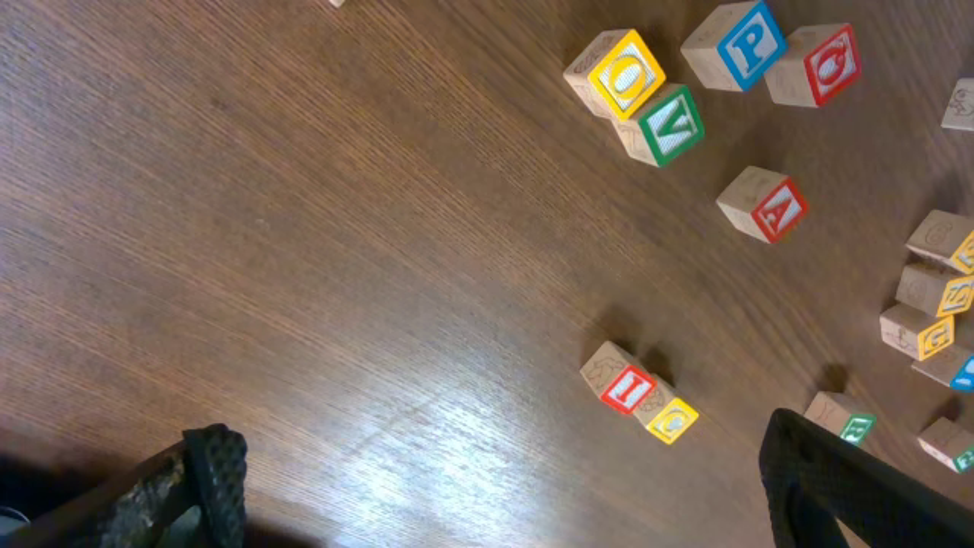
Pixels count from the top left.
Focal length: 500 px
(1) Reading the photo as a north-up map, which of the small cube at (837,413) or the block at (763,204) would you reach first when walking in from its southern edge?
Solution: the small cube
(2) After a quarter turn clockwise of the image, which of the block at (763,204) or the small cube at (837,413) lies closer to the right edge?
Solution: the block
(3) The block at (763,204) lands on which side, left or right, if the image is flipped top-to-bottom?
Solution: right
